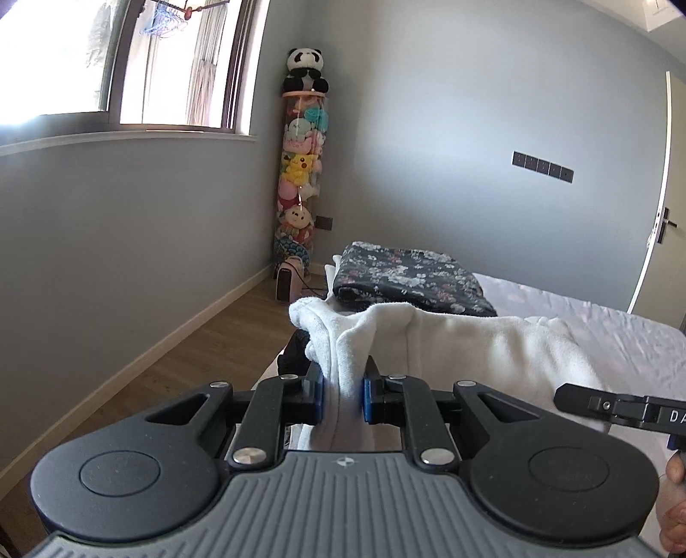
<question>Depth-wise, the surface at (540, 461) or the surface at (219, 355): which comes first?</question>
<answer>the surface at (540, 461)</answer>
<question>What depth would a depth sensor at the camera report for the surface at (610, 295)?</question>
<answer>1.72 m</answer>
<question>How distant is the surface at (540, 461) from the surface at (580, 95)?</question>
<answer>2.37 m</answer>
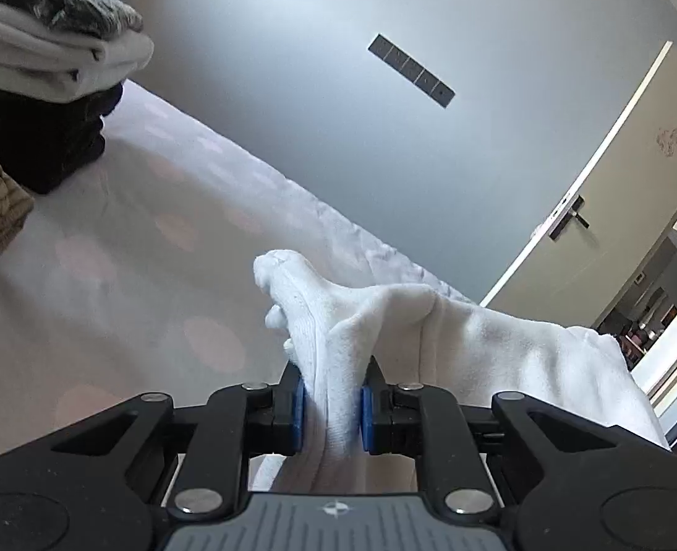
<question>Depth-wise, the surface at (533, 503) or the surface at (121, 215): which comes first?</question>
<answer>the surface at (533, 503)</answer>
<question>What depth would a depth sensor at the camera report for the surface at (447, 221)?</question>
<answer>2.19 m</answer>
<question>How distant is the surface at (447, 221) from the surface at (140, 386)?</question>
<answer>2.01 m</answer>
